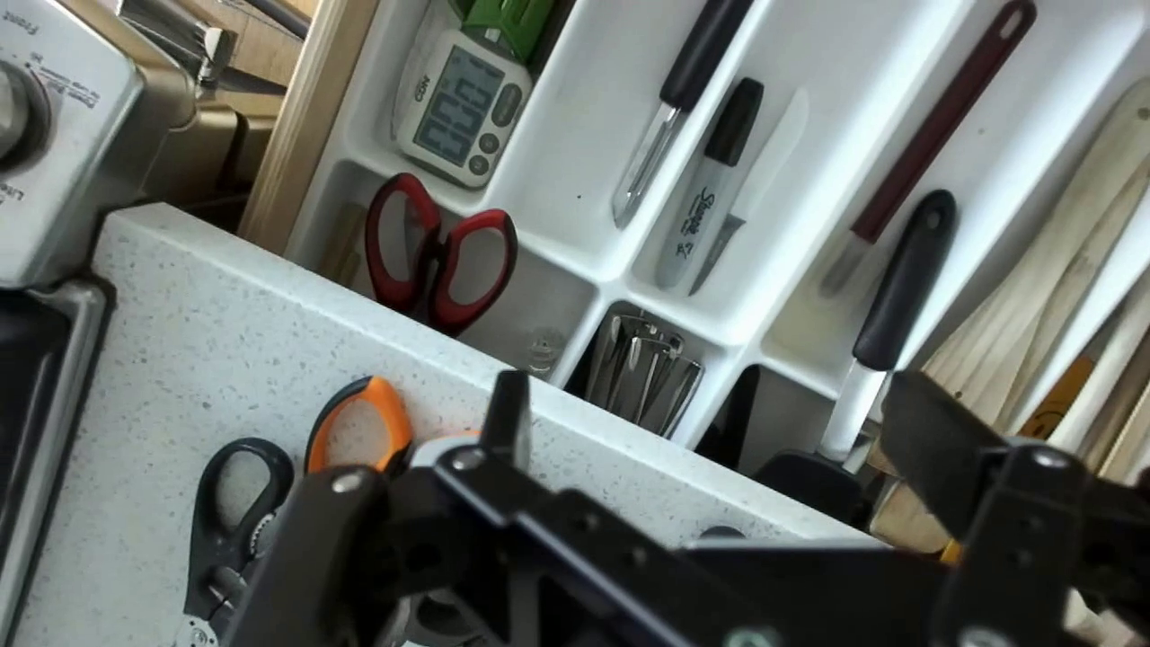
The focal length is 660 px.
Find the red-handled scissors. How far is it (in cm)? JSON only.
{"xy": [438, 283], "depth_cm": 40.5}
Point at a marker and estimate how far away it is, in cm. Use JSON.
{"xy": [705, 202], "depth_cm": 41.9}
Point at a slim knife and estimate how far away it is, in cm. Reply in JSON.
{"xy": [779, 145], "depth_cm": 41.8}
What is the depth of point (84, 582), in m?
0.344
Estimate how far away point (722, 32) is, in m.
0.383
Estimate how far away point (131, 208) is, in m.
0.298
